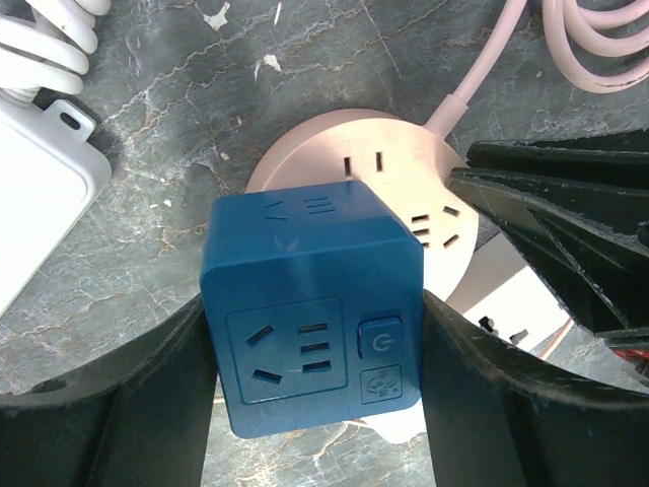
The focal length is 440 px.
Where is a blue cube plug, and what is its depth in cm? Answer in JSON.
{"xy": [312, 269], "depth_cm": 11.2}
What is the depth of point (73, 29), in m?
0.132
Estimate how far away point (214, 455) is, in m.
0.249
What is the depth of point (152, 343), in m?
0.097
